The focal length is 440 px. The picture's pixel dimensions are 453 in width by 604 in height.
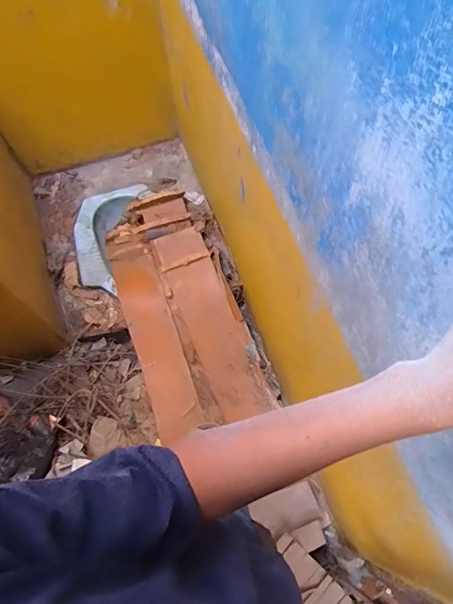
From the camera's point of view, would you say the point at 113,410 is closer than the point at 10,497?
No

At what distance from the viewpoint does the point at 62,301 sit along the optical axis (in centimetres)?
154.5

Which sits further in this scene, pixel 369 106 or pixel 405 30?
pixel 369 106

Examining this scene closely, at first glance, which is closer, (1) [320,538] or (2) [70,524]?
(2) [70,524]

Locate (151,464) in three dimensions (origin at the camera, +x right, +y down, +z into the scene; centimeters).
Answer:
(-5.7, 12.7, 34.3)

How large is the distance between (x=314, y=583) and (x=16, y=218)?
1414mm

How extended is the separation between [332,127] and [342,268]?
198 mm

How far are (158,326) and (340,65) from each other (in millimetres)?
1169

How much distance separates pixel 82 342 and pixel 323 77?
124.7 cm

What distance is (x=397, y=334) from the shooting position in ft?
1.708

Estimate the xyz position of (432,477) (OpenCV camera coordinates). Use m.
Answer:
(0.275, 0.234, 0.559)

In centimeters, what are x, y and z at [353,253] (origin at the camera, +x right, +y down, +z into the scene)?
(17.2, -6.4, 57.5)

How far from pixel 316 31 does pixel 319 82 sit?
0.170 ft

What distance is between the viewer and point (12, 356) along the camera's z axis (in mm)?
1531

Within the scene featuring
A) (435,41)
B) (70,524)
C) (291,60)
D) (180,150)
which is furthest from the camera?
(180,150)

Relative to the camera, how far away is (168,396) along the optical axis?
1.485m

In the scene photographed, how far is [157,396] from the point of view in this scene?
148.8 cm

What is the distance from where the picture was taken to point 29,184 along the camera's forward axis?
5.319ft

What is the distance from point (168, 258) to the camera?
155.0 cm

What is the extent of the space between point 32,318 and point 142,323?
0.339m

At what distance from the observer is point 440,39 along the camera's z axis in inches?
12.37

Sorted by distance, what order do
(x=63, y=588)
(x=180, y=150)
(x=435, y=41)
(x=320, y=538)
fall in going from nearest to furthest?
(x=63, y=588)
(x=435, y=41)
(x=320, y=538)
(x=180, y=150)

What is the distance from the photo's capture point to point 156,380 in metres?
1.500
